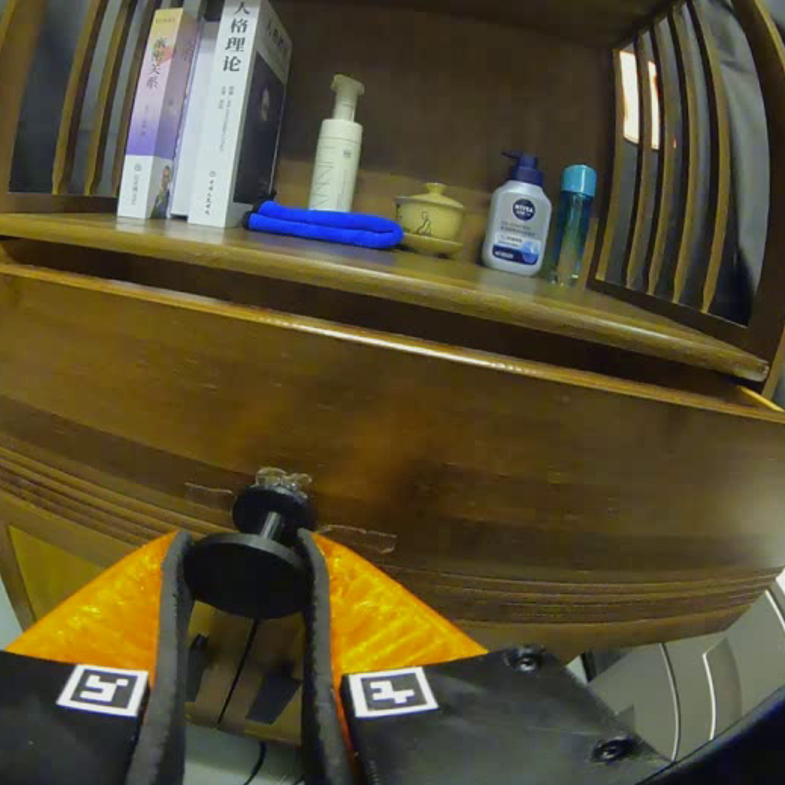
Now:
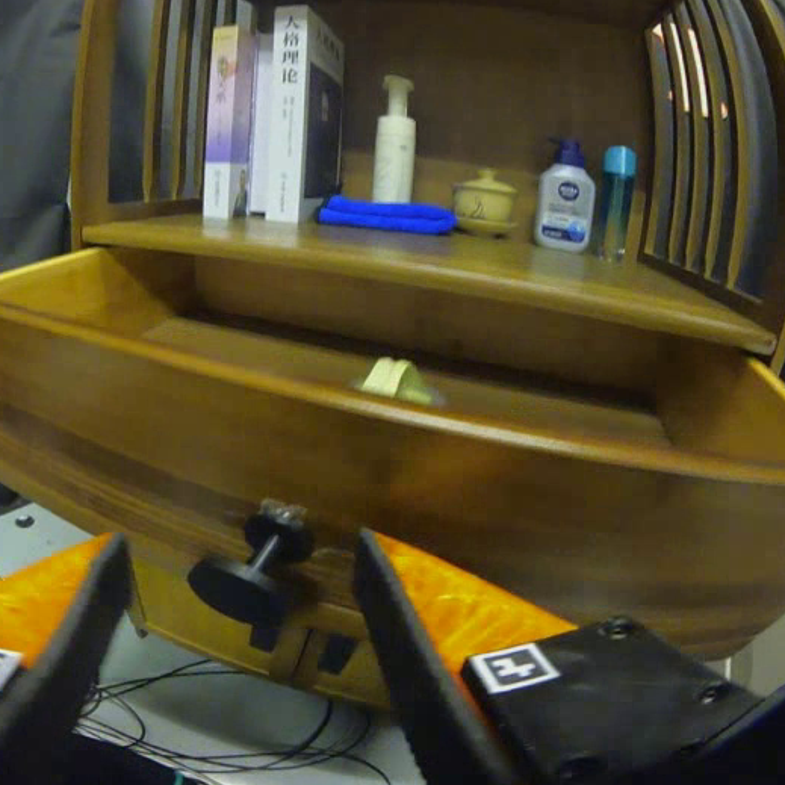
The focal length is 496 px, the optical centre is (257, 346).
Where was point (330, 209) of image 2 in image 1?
[261, 214]
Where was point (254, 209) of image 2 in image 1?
[176, 211]
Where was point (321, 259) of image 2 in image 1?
[247, 258]
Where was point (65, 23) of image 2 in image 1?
[8, 12]
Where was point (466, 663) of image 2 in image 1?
on the gripper
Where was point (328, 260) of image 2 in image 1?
[255, 260]
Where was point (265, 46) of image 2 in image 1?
[209, 33]
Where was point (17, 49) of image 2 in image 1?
out of view
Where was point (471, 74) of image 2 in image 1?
[425, 85]
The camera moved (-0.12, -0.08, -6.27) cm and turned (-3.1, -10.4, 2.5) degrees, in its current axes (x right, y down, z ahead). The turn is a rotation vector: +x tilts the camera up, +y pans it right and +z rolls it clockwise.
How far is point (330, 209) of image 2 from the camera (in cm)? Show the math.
In image 1: (261, 214)
Lens distortion: too large to triangulate
Depth by eye ≈ 45.8 cm
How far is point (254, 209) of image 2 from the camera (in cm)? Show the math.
In image 1: (176, 211)
Lens distortion: too large to triangulate
Depth by eye ≈ 49.6 cm
